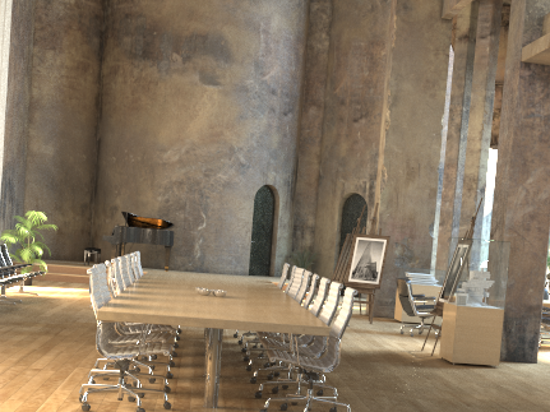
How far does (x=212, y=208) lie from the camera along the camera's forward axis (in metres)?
27.5

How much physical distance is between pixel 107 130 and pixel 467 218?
37.0ft

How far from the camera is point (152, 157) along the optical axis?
1088 inches

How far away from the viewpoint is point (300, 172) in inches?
1166

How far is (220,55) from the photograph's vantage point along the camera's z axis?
27.6 metres

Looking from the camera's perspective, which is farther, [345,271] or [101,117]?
[101,117]

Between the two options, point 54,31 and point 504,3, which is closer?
point 504,3

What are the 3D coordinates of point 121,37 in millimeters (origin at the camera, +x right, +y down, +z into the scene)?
(-3615, -3990, 28369)

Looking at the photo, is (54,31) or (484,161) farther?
(54,31)

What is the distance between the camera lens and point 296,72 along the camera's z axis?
29.0 meters

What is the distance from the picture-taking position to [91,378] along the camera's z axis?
357 inches

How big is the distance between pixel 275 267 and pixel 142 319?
20.7 meters

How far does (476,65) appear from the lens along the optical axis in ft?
67.7

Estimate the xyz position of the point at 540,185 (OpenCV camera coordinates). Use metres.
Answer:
(3.42, -0.28, 14.34)

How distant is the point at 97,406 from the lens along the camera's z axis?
8.44 metres

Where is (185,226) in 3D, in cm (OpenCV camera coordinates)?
(-211, 52, 2743)

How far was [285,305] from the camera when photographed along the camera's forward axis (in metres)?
10.1

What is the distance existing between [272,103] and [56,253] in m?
6.35

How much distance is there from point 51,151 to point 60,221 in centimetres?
168

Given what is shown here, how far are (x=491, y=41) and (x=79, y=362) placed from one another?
1205cm

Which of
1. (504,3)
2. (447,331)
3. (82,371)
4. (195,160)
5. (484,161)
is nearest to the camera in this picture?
(82,371)

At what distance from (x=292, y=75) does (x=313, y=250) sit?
4.49m

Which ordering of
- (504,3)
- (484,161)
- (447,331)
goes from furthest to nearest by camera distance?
(504,3) > (484,161) > (447,331)
